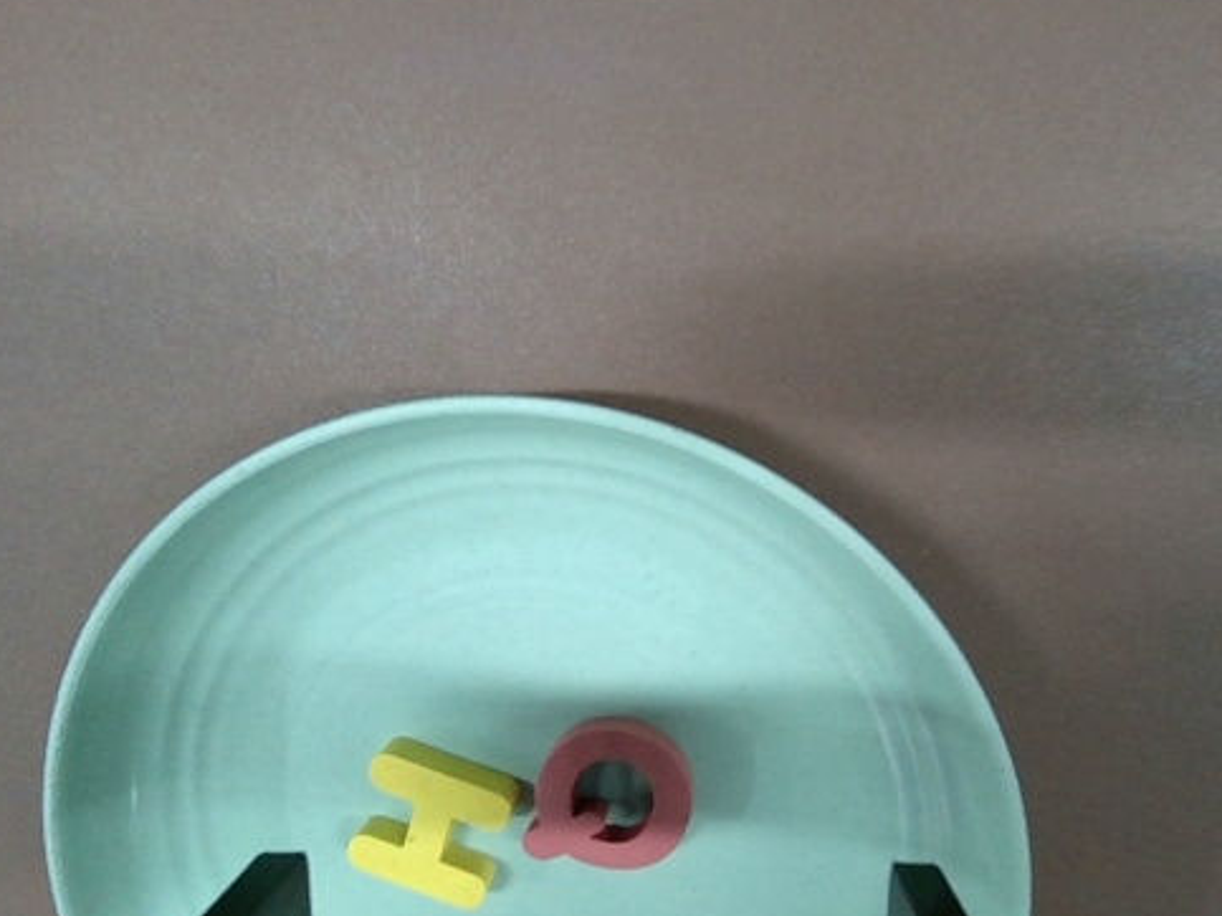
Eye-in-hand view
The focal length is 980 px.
A gripper closing on the pink Q-shaped letter near (x=573, y=826) needs an opening of about 3.3 cm.
The distance between the lens and the yellow H-shaped letter near (x=416, y=856) is 21.1 cm.
